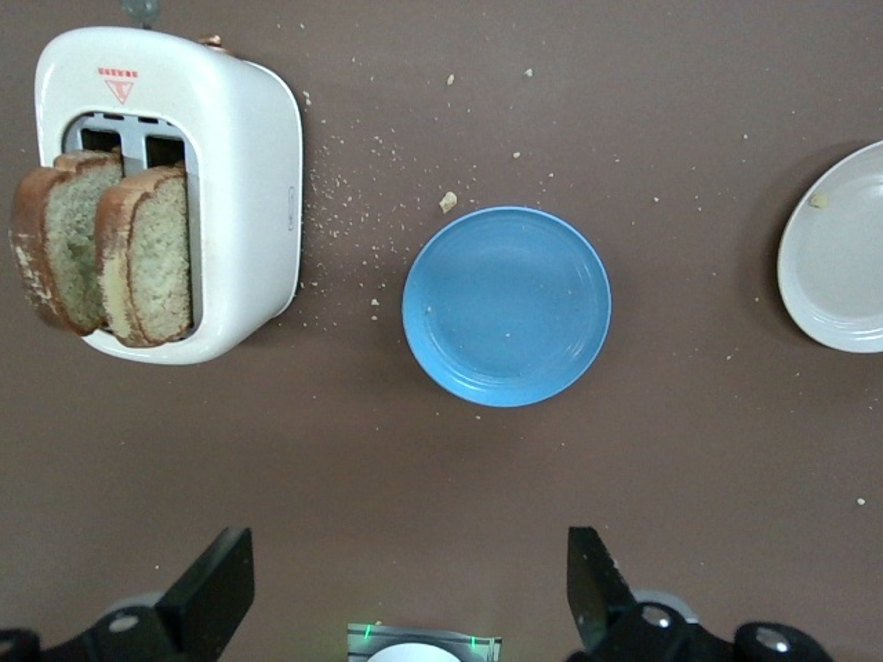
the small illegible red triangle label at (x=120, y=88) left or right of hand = left
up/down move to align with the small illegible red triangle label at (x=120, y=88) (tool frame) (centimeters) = 20.0 up
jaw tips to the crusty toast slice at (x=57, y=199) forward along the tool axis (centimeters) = 14.3
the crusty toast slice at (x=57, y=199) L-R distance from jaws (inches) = 8.2 to the left
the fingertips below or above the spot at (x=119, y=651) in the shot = above
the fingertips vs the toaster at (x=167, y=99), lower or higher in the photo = lower
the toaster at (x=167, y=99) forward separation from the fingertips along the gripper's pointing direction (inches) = 7.1
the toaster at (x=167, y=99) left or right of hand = left
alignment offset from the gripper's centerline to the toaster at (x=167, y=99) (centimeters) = 16.2 to the left / 19.4 up
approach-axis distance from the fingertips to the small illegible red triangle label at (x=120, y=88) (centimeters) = 17.9
